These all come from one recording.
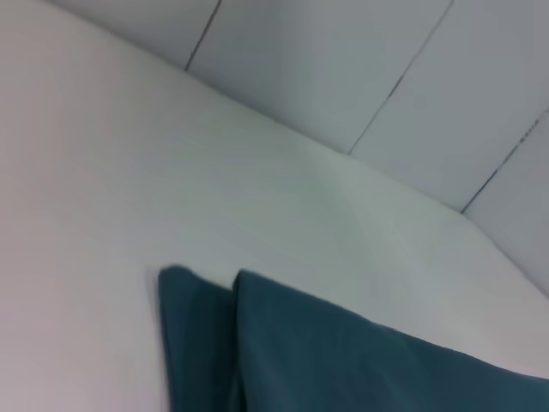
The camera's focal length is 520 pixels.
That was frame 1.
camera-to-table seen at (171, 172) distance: 0.566 m
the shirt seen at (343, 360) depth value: 0.432 m
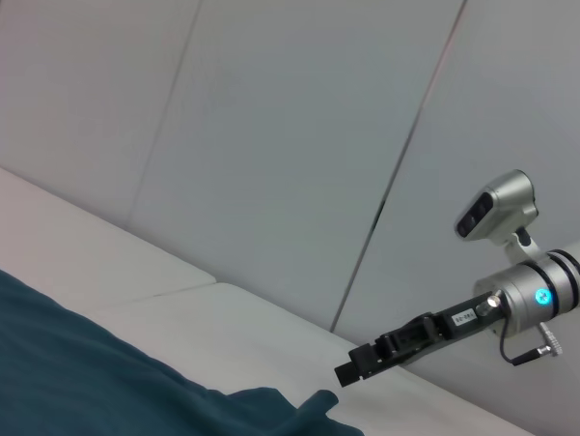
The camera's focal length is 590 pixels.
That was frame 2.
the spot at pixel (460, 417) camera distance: 0.711 m
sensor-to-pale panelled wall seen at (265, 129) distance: 0.897 m
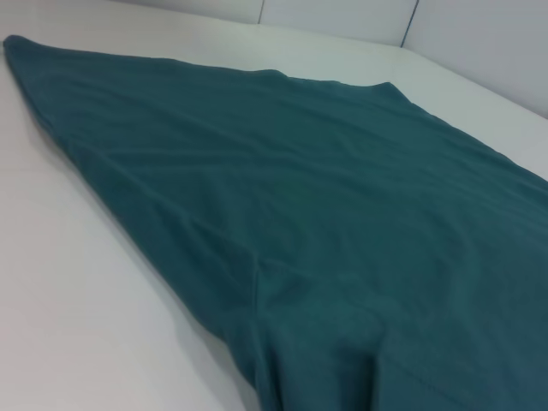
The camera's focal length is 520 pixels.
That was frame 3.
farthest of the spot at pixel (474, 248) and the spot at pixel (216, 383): the spot at pixel (474, 248)
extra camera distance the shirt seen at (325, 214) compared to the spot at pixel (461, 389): 0.130 m
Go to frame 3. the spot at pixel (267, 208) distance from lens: 0.382 m
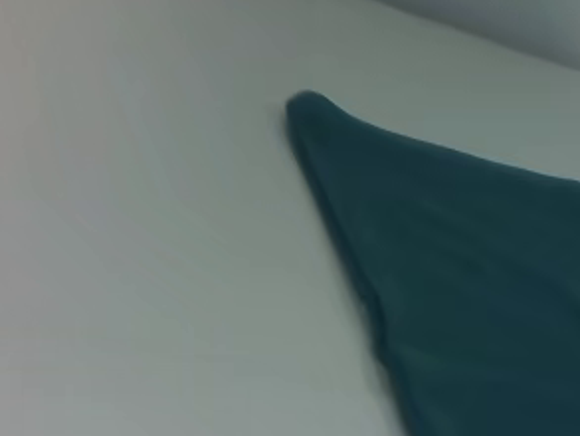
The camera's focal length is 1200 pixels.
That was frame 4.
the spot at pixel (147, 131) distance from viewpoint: 0.548 m
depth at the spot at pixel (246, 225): 0.495 m
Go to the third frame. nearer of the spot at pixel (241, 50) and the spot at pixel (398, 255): the spot at pixel (398, 255)
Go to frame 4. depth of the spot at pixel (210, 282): 0.440 m
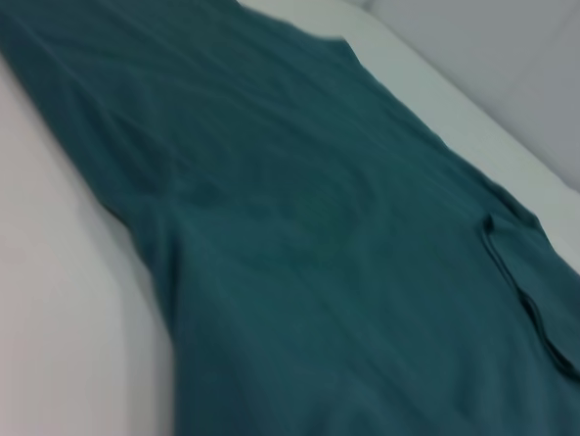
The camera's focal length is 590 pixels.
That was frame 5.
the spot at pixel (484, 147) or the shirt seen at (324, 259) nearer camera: the shirt seen at (324, 259)
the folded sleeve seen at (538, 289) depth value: 0.492 m
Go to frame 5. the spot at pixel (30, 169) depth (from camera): 0.292 m
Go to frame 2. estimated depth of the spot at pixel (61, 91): 1.022 m
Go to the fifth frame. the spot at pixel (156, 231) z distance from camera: 0.287 m
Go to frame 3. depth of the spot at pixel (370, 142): 0.570 m
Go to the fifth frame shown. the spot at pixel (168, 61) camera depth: 0.480 m
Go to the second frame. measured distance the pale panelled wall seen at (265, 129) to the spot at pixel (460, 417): 0.480 m
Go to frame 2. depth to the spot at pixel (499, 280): 0.572 m
